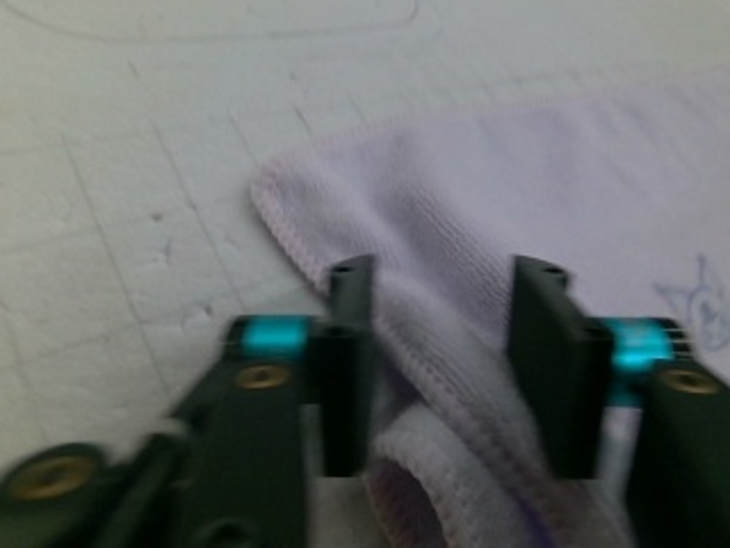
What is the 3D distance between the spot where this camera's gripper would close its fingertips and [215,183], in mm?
62

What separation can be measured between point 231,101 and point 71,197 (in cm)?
5.0

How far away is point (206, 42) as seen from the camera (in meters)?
0.15

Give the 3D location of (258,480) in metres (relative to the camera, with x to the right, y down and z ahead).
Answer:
(-0.011, 0.022, 0.053)

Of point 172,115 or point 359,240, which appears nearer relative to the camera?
point 359,240

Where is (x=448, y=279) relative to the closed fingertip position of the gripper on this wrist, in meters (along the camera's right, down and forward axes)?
(0.003, -0.006, 0.003)

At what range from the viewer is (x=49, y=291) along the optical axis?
0.10 meters

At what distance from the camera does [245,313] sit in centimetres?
10.9

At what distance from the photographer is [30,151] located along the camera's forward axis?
112 mm

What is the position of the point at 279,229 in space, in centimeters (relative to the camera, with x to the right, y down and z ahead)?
(-2.1, -1.1, 12.1)

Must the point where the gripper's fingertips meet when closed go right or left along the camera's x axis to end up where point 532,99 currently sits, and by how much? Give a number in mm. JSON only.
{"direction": "right", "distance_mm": 50}

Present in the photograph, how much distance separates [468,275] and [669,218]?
122 millimetres

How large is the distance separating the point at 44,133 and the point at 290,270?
0.06 meters

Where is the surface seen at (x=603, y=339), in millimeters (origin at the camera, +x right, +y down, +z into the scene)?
(35, 10, 71)

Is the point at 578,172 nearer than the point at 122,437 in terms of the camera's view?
No

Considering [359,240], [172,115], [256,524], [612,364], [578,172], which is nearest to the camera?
[256,524]

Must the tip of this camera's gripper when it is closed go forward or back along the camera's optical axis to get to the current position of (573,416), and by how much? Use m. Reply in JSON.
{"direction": "back", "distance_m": 0.040}

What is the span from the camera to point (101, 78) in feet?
0.42

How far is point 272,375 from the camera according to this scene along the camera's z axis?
7.0cm

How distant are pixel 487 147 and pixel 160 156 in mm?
101

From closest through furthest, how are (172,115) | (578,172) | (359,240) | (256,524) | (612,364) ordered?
(256,524)
(612,364)
(359,240)
(172,115)
(578,172)

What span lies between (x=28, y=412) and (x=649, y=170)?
0.22 m

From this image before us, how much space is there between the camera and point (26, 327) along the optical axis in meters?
0.09

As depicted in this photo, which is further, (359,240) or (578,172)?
(578,172)

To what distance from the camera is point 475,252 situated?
0.391 feet

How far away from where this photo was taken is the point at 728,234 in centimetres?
19.9

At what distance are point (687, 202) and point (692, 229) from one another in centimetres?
1.5
